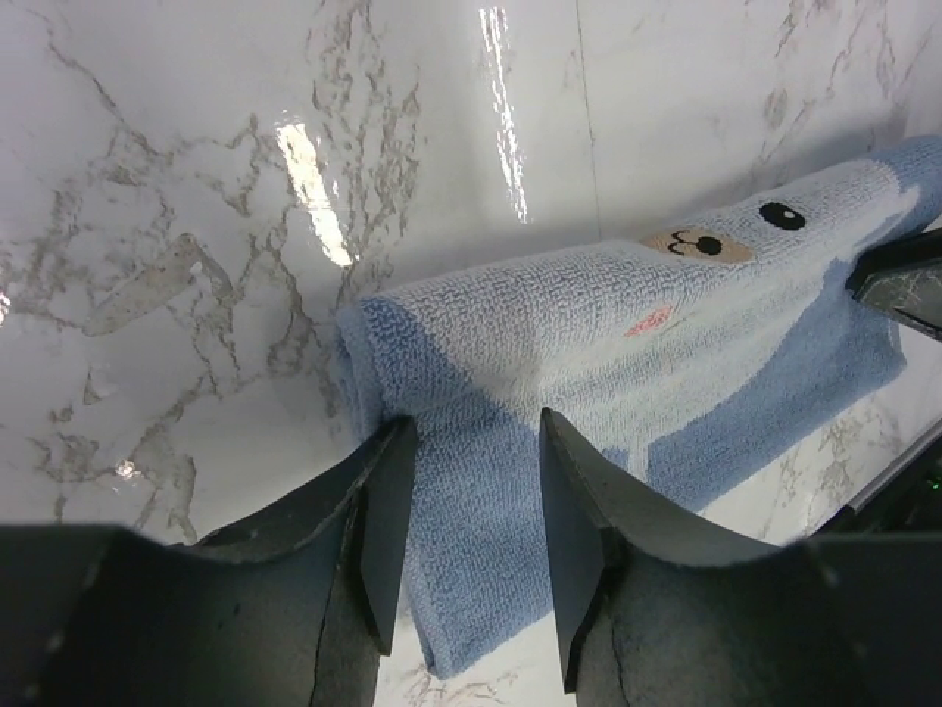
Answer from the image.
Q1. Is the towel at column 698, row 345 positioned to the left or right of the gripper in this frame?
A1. right

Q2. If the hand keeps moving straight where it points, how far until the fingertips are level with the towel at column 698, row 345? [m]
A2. 0.040

